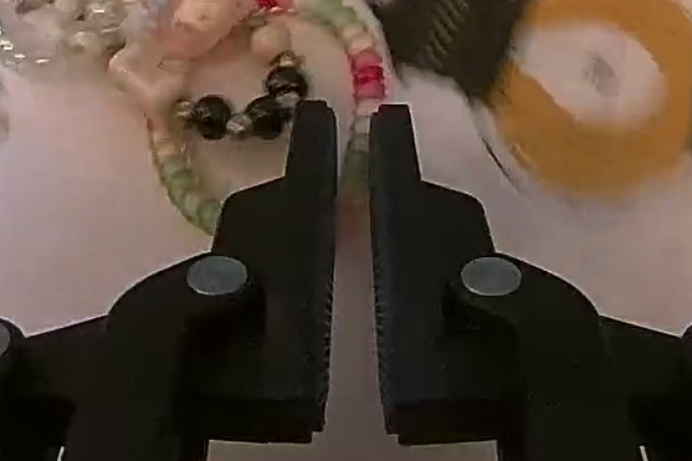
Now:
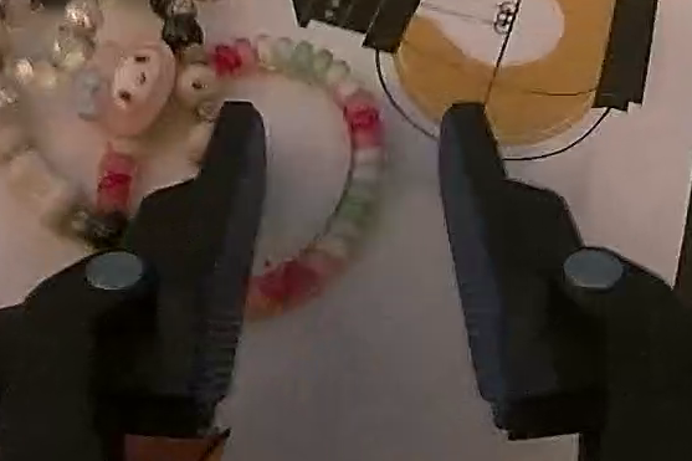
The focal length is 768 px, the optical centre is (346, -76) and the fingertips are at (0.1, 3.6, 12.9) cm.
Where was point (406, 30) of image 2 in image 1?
[500, 79]
